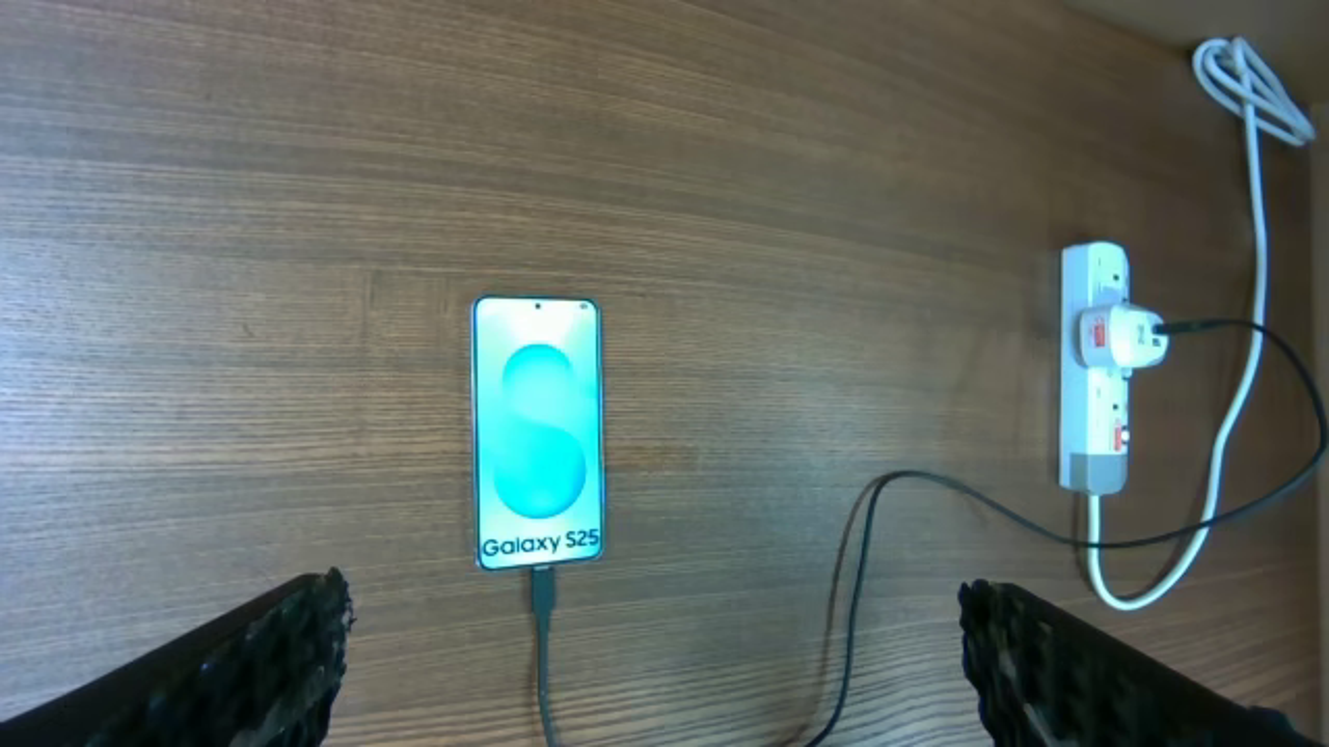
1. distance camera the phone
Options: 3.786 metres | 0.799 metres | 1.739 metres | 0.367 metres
0.367 metres
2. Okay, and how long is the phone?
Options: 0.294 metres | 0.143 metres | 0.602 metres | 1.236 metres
0.143 metres
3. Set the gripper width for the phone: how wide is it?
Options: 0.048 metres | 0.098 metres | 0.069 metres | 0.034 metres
0.069 metres
